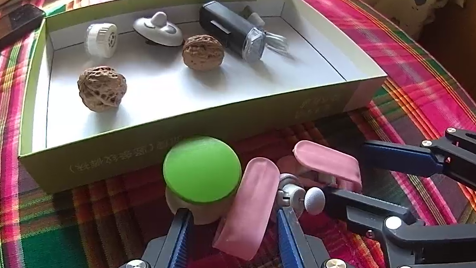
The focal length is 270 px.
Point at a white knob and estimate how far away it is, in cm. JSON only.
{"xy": [315, 199], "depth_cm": 11.3}
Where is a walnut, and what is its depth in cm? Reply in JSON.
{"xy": [102, 87], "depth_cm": 13.5}
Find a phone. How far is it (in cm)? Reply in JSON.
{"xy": [25, 18], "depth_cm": 20.0}
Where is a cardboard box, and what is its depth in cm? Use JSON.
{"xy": [71, 146], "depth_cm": 10.0}
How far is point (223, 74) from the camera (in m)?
0.195
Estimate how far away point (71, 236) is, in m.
0.110
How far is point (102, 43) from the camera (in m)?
0.169
